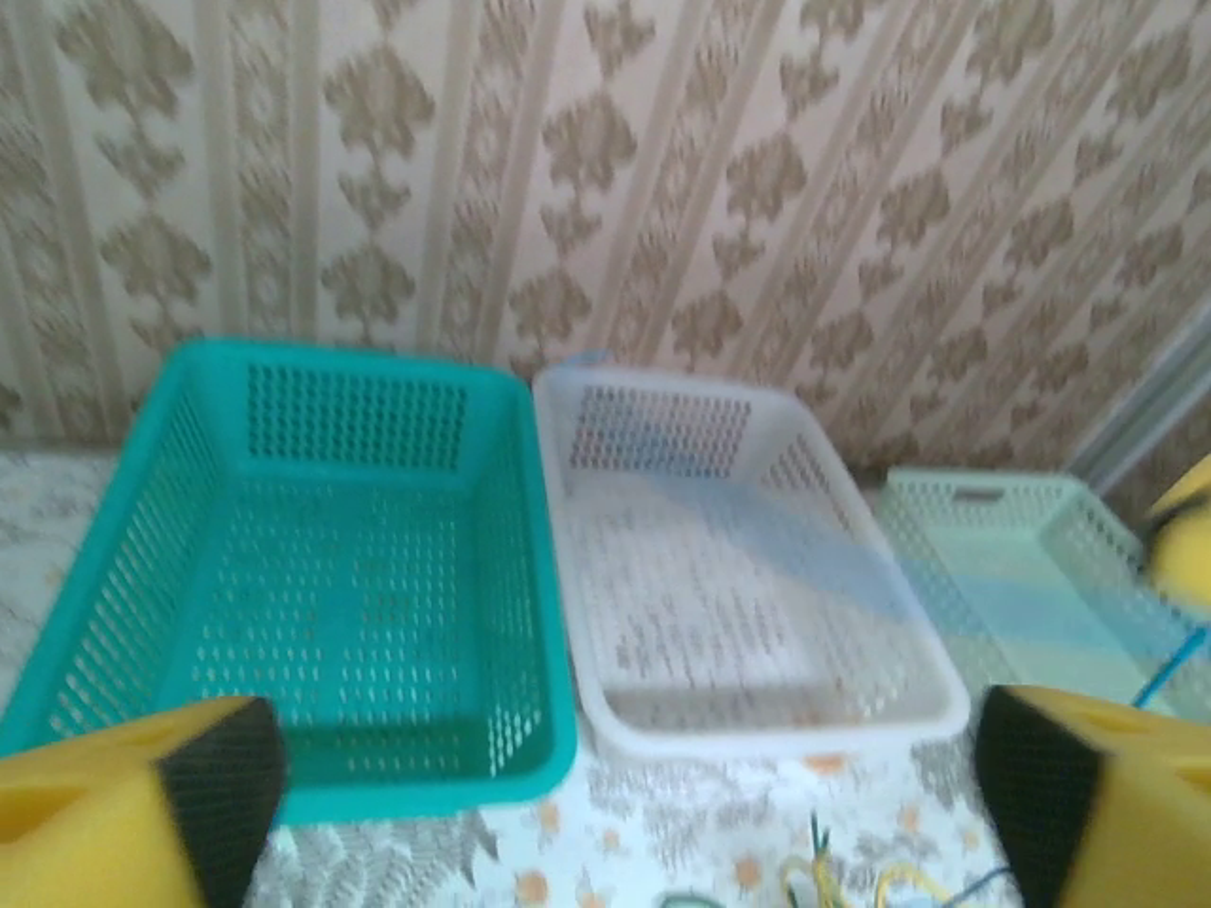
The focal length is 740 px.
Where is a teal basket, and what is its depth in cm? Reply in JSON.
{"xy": [316, 540], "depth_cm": 56.1}
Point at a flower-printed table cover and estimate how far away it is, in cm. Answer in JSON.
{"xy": [629, 833], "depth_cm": 46.3}
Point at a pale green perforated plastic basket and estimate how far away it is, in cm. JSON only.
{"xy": [1018, 566], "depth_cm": 76.5}
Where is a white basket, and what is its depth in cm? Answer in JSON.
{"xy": [746, 619], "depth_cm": 61.3}
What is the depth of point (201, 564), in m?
0.517
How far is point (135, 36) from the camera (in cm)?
41.9
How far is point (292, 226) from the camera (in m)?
0.513
